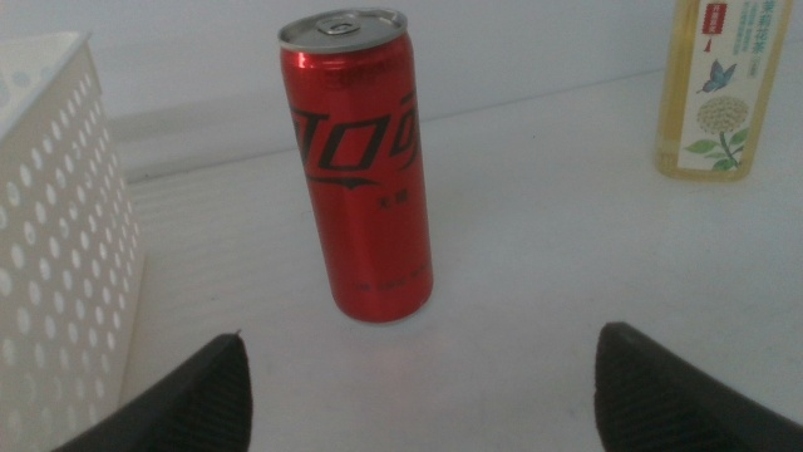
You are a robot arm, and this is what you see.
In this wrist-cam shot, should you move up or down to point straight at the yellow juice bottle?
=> up
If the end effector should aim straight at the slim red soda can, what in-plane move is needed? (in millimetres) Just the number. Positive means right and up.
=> [-20, 9]
